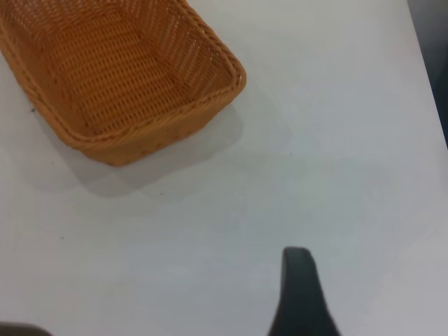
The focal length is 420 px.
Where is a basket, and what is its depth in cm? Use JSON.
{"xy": [210, 112], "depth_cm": 43.8}
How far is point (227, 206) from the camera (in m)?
0.474
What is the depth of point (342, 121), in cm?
55.0
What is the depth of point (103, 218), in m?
0.456
